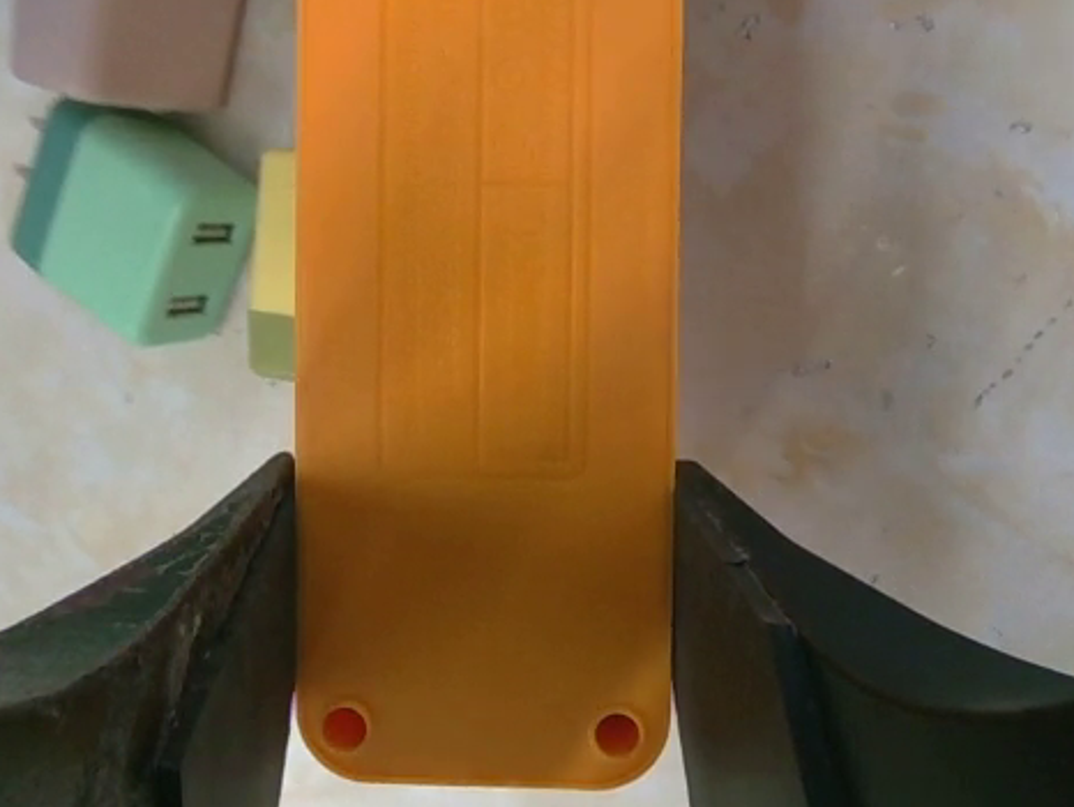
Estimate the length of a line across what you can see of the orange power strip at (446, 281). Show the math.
True size ≈ 4.9 cm
Endpoints: (296, 280), (679, 285)
Size in pixels = sqrt((679 - 296)^2 + (285 - 280)^2) = 383 px
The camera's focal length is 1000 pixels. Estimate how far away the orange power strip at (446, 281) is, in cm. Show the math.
Distance = focal length * true size / size in pixels = 1000 * 4.9 / 383 = 12.8 cm
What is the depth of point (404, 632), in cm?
12.8
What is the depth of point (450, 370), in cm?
12.7
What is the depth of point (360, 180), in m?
0.127
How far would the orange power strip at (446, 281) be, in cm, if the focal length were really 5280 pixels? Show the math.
Distance = focal length * true size / size in pixels = 5280 * 4.9 / 383 = 67.6 cm
